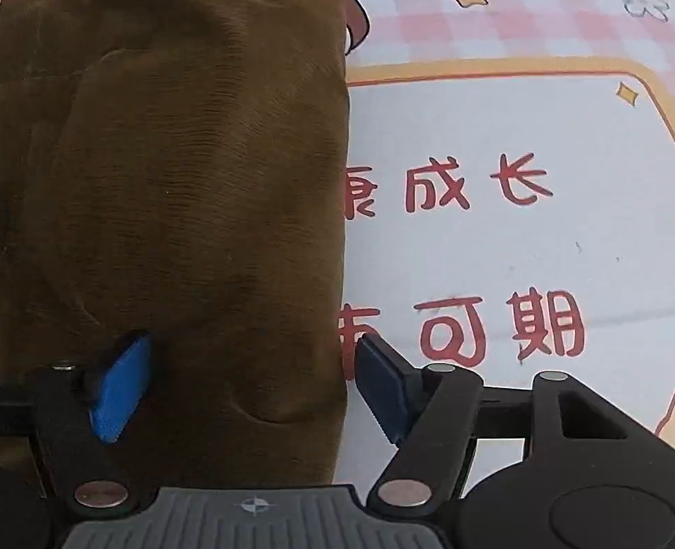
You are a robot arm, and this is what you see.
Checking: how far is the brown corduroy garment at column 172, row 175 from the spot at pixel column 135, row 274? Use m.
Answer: approx. 0.031 metres
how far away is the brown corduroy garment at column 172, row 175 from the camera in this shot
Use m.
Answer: approx. 0.142 metres
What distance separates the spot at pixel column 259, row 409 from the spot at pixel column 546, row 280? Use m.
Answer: approx. 0.117 metres
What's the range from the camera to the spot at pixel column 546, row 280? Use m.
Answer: approx. 0.183 metres
